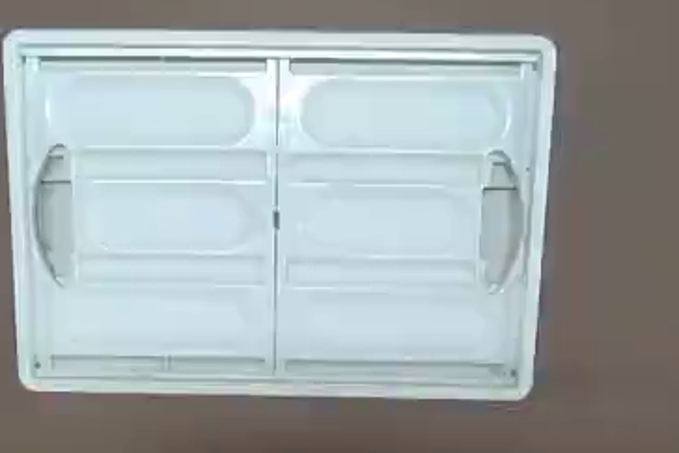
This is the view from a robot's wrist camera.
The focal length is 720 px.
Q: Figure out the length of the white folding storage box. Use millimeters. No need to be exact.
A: Approximately 419 mm.
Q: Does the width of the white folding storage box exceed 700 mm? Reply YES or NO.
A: NO.
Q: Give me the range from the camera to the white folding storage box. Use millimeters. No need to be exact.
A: Approximately 573 mm.
